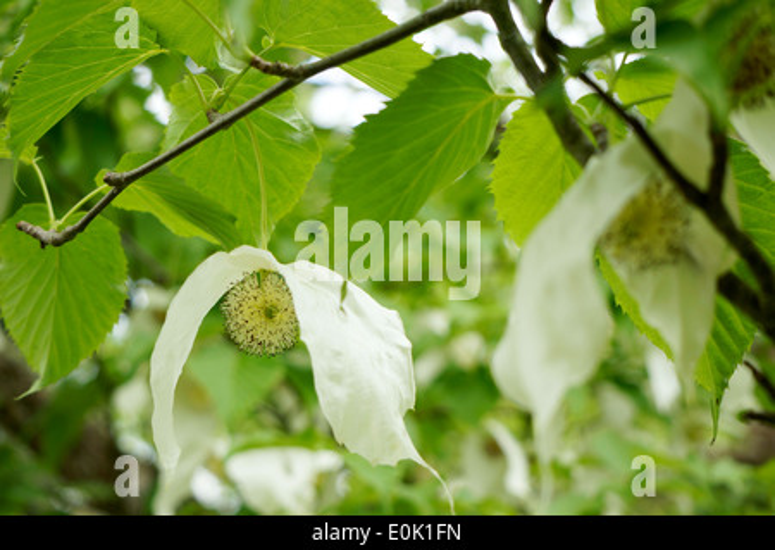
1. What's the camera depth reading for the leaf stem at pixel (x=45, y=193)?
34.2 cm
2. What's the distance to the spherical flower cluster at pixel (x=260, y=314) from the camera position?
34.5 cm
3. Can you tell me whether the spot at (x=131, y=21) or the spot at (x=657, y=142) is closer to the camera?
the spot at (x=657, y=142)
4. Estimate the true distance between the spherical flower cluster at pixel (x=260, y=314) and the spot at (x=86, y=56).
8.6 cm
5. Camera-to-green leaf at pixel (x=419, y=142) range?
29.1 cm
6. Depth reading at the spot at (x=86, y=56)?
32.7 cm
